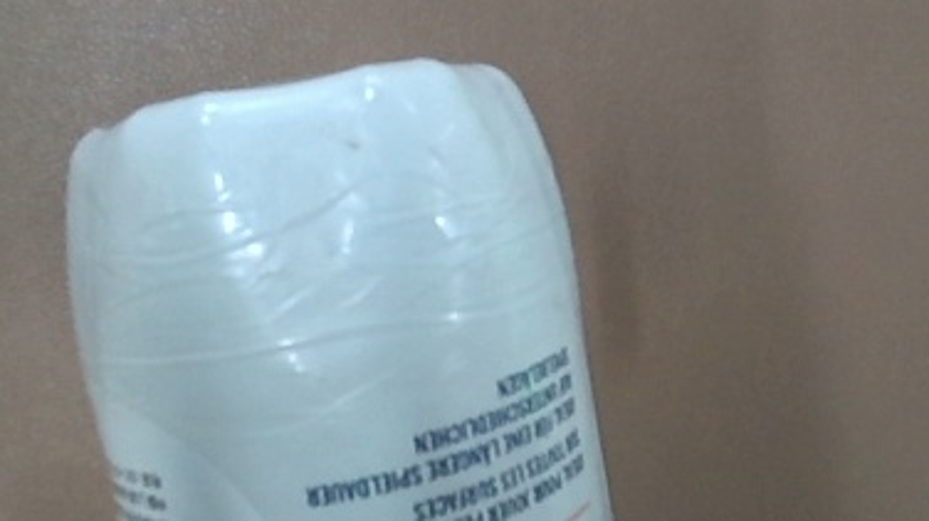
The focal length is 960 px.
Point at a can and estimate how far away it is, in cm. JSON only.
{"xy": [347, 366], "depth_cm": 11.6}
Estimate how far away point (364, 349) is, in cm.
11.7
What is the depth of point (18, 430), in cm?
17.9
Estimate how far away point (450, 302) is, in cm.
12.0
